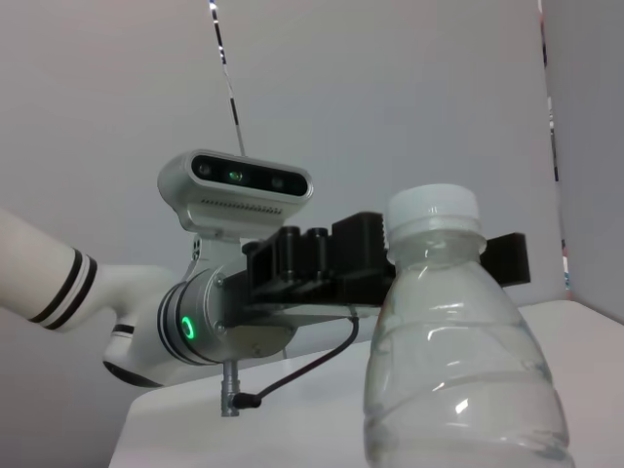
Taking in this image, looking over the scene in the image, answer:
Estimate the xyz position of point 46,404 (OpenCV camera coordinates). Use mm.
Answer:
(-349, 216, 764)

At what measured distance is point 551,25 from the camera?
0.735 meters

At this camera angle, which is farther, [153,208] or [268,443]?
[153,208]

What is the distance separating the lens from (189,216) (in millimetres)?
341

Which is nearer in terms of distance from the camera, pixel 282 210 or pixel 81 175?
pixel 282 210

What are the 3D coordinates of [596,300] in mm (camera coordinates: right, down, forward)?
(358, 84, 769)

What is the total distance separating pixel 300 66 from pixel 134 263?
324mm

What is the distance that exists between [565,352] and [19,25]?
28.51 inches

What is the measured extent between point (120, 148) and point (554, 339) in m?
0.571

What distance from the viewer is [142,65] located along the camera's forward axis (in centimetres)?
71.1

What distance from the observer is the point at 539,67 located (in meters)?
0.763

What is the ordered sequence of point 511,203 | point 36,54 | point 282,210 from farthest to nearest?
point 511,203, point 36,54, point 282,210

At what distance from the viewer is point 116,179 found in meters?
0.732

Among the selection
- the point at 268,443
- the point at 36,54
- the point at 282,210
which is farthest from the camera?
the point at 36,54

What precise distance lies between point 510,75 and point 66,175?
0.568 m

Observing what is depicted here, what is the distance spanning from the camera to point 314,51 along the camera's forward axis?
0.728 metres

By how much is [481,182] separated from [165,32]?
440mm

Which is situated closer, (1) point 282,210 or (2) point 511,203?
(1) point 282,210

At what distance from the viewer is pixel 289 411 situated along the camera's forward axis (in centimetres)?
64.4

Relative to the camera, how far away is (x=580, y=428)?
0.524m

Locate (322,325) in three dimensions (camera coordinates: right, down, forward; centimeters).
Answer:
(0.5, 12.2, 80.5)

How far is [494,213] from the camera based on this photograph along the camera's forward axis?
2.615ft
